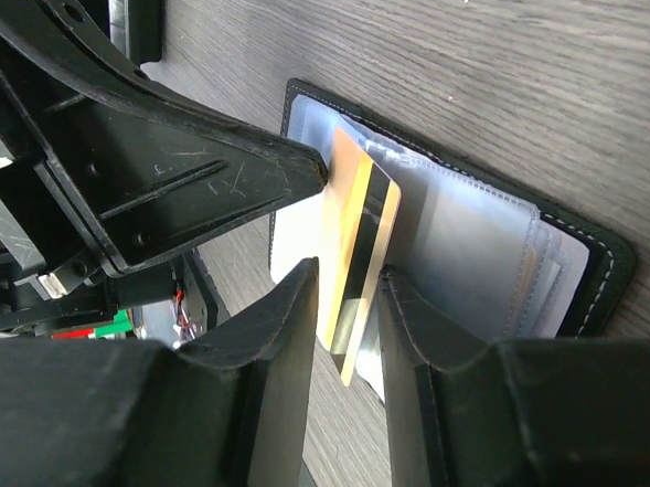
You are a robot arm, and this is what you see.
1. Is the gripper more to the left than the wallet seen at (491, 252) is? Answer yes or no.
Yes
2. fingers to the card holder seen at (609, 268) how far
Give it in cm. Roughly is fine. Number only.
8
